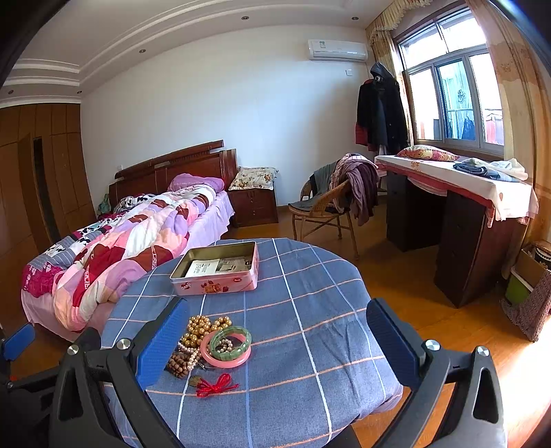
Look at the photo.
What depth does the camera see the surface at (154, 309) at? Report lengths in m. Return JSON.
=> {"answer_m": 0.39}
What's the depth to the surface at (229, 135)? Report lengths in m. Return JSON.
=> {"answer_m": 2.38}
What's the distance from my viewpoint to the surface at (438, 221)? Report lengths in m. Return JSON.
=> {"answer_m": 1.42}
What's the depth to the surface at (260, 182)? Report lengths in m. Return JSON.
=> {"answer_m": 2.26}
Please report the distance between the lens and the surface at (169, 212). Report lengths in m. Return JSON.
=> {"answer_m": 1.18}
